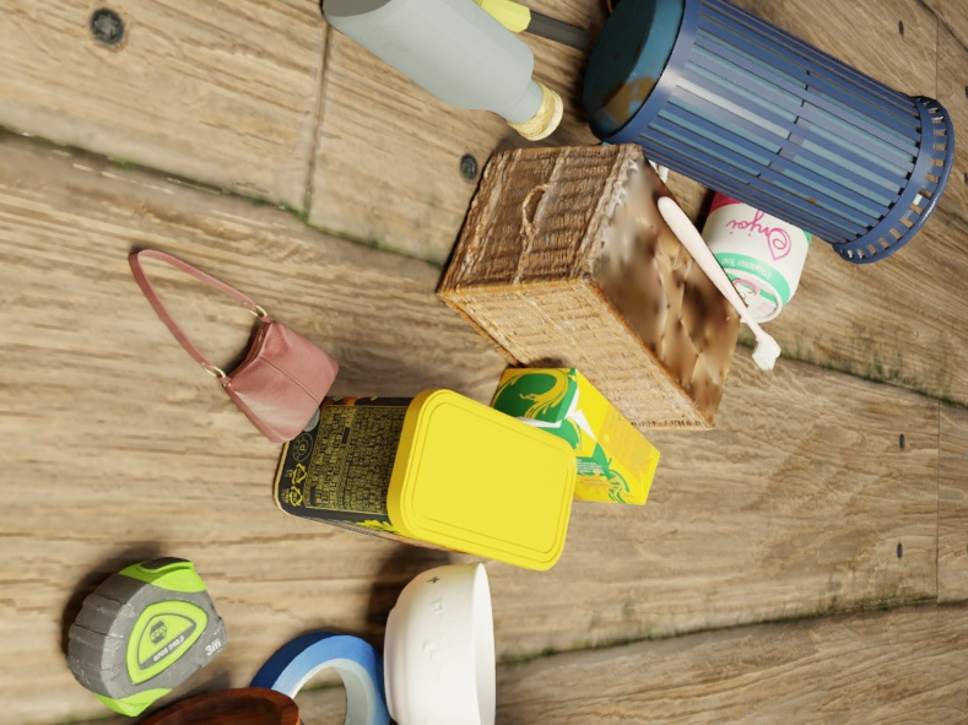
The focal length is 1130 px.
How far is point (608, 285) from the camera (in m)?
0.690
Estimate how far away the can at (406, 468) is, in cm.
61.1
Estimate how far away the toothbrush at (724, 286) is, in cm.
74.0
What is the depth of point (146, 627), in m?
0.489
